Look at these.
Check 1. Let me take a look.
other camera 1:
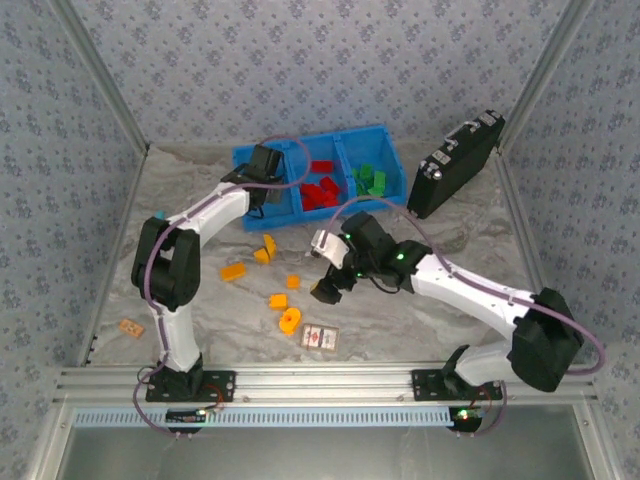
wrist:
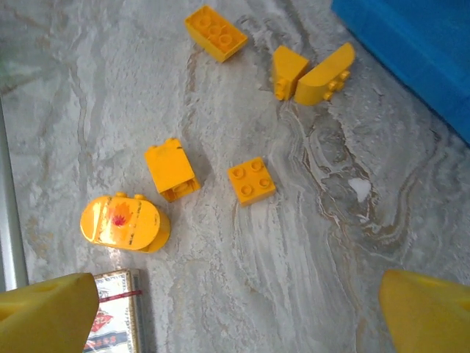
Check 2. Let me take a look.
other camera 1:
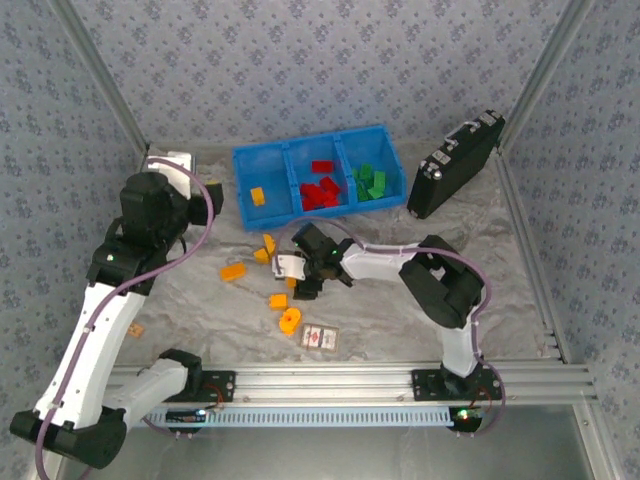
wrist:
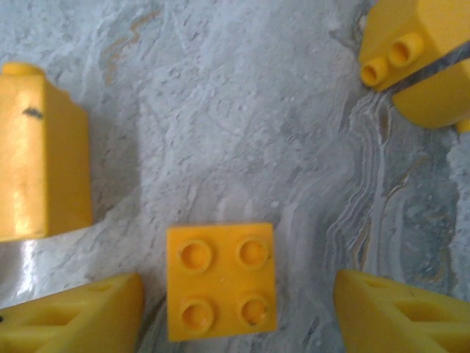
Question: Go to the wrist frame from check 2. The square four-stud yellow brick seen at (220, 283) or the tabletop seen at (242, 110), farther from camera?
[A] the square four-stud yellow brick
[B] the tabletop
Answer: [B] the tabletop

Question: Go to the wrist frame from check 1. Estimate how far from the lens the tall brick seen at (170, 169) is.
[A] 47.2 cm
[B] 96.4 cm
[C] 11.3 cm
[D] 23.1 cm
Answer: [D] 23.1 cm

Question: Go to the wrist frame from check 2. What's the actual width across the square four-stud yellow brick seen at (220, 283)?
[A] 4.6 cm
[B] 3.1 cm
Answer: [B] 3.1 cm

